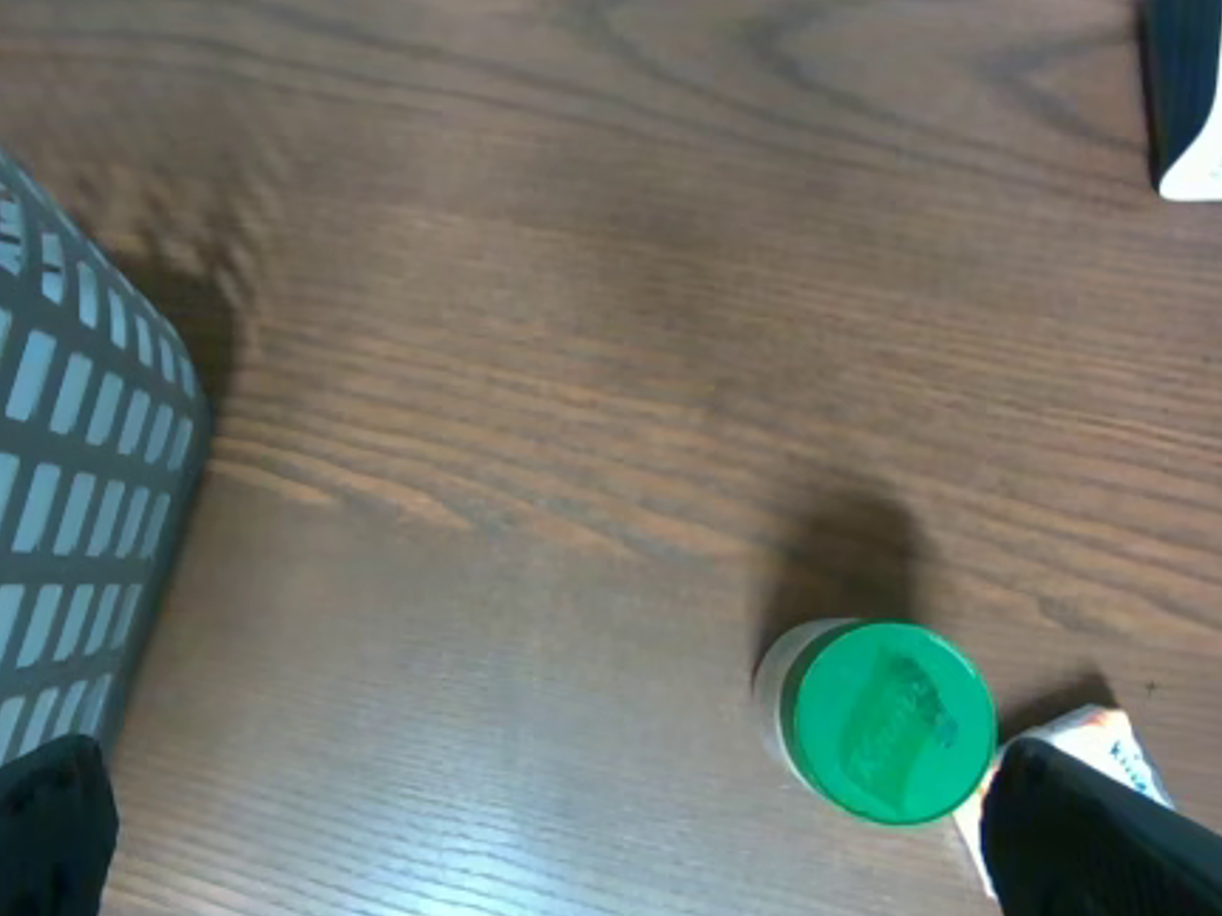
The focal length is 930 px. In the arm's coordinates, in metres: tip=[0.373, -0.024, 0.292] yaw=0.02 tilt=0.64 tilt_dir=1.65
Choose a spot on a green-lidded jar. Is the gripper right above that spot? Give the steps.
Green-lidded jar: pixel (869, 693)
Where the gripper would land: (570, 675)
Gap right in the picture ≈ 0.100 m
Gap up in the picture ≈ -0.001 m
Picture right, in the arm's axes = (cos(yaw), sin(yaw)) = (cos(0.02), sin(0.02)) = (1.000, 0.020)
Picture up, in the arm's axes = (-sin(yaw), cos(yaw)) = (-0.020, 1.000)
Move = gap right × picture right + gap up × picture up = 0.100 × (1.000, 0.020) + (-0.001) × (-0.020, 1.000) = (0.100, 0.001) m
Goal = tip + move = (0.373, -0.024) + (0.100, 0.001) = (0.473, -0.023) m
Distance to move = √(0.100² + 0.001²) = 0.100 m
Lined up (within 0.02 m)? 0.100 ≥ 0.02, so no
